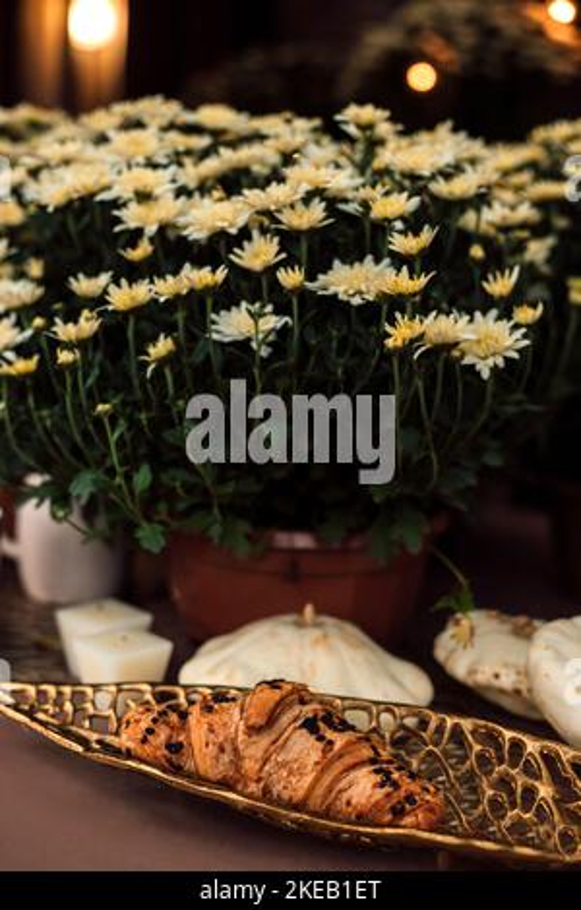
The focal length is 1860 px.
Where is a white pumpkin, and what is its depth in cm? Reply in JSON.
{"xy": [308, 659], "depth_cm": 108.8}
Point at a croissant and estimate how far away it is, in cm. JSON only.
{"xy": [283, 754], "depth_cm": 95.4}
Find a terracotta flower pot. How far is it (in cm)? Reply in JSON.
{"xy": [293, 585], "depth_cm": 118.0}
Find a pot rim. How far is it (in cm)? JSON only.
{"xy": [326, 546], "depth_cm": 115.7}
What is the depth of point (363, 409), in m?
1.106
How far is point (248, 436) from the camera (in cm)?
110.9
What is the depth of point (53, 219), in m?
1.211
